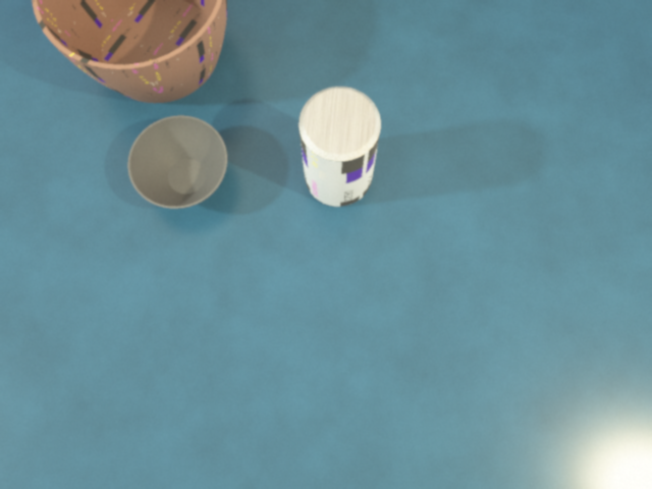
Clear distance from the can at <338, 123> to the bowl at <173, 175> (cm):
7 cm
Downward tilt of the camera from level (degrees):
75 deg
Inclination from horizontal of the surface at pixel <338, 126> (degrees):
0 deg
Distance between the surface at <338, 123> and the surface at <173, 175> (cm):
20 cm
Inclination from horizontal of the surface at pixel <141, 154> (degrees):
62 deg
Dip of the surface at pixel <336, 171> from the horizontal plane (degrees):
90 deg
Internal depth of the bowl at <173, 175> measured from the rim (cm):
4 cm
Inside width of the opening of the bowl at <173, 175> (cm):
9 cm
